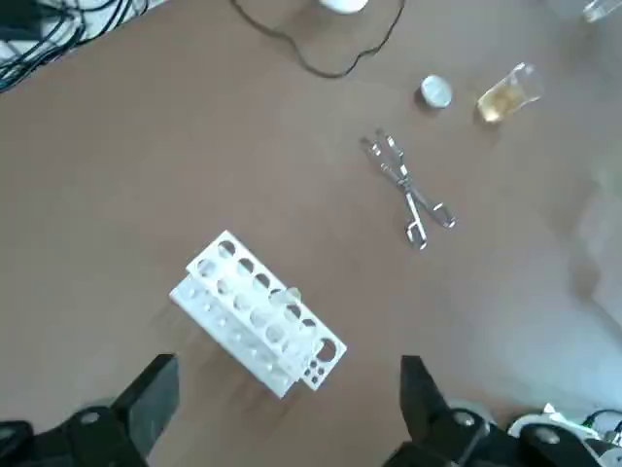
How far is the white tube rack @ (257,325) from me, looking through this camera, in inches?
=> 18 inches
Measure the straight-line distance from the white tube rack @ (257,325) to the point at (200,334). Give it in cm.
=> 11 centimeters
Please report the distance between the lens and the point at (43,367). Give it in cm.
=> 47 centimeters
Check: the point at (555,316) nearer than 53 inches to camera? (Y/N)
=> Y
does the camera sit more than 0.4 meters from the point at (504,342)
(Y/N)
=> Y
